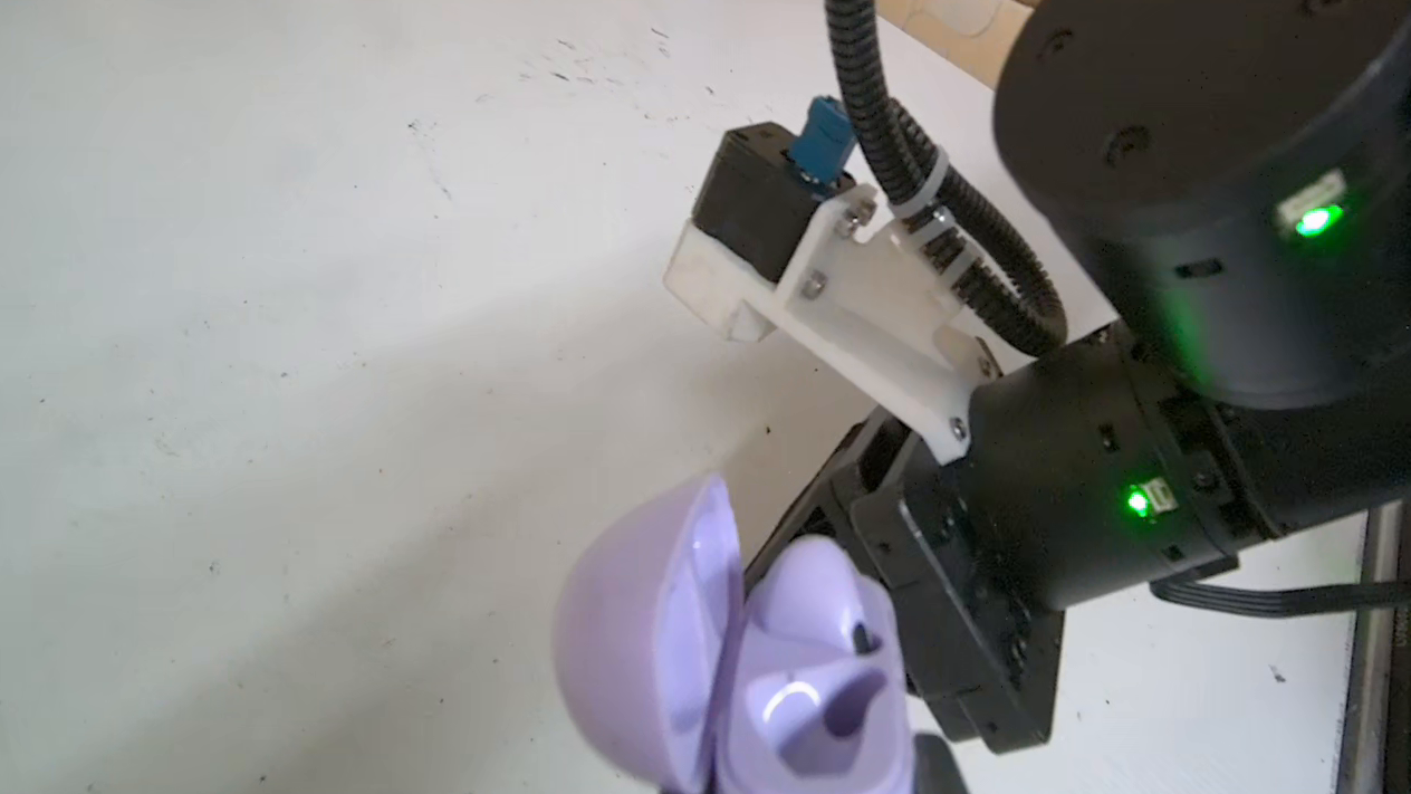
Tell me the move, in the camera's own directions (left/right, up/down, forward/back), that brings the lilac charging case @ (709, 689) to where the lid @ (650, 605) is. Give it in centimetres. left: 0.5, then up: 1.0, then back: 0.5
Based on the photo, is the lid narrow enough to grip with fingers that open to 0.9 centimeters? no
